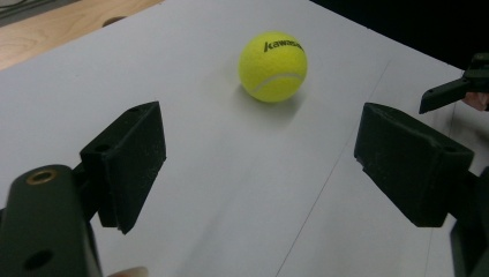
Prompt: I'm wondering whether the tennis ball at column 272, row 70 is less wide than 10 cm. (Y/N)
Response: Y

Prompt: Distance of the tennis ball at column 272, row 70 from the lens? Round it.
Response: ~22 cm

